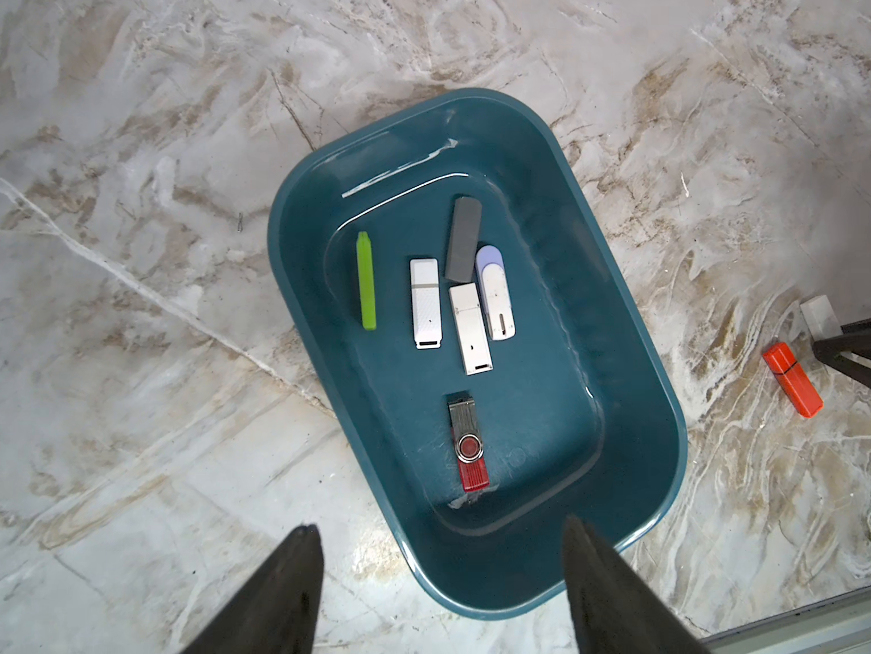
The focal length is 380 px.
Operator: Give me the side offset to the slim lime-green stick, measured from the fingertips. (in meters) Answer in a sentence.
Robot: The lateral offset of the slim lime-green stick from the gripper fingertips is 0.049 metres left.
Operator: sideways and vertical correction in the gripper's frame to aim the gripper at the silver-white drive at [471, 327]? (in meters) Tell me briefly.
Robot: Go 0.017 metres right and 0.030 metres down.
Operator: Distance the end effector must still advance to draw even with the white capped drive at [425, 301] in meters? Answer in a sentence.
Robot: The white capped drive at [425, 301] lies ahead of the gripper tips, along the gripper axis, by 0.165 metres.
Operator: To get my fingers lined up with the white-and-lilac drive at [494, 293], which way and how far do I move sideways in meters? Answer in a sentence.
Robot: The lateral move that lines the hand up with the white-and-lilac drive at [494, 293] is 0.033 metres right.
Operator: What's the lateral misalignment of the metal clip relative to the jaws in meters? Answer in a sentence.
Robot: Measured left/right from the fingertips, the metal clip sits 0.015 metres right.
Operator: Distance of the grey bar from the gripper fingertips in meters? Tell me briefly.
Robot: Distance from the fingertips to the grey bar: 0.192 metres.
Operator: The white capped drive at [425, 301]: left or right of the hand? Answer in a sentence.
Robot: To bring the tool in line with the white capped drive at [425, 301], nudge it left.
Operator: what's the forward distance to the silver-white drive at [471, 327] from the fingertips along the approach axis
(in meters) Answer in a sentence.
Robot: In the pointing direction, the distance still to close between the jaws and the silver-white drive at [471, 327] is 0.162 metres.
